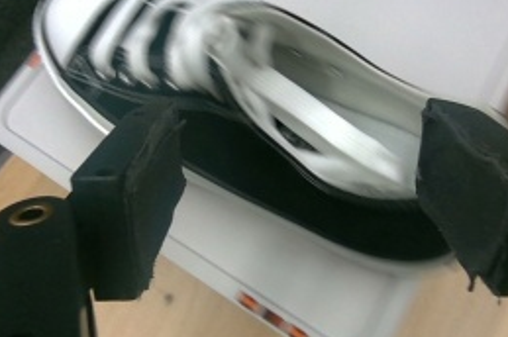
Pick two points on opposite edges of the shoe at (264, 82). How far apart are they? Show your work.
True size ≈ 7.8 cm
Opposite edges: (216, 181), (297, 16)
Apparent size = √((297 - 216)² + (181 - 16)²) = 184 px
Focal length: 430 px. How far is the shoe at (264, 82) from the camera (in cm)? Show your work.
Depth = focal length × true size / apparent size = 430 × 7.8 / 184 = 18.2 cm
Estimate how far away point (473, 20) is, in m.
0.23
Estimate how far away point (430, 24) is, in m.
0.24
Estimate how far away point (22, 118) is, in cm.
26.0
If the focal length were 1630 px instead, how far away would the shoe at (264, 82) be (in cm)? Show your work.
Depth = focal length × true size / apparent size = 1630 × 7.8 / 184 = 69.1 cm
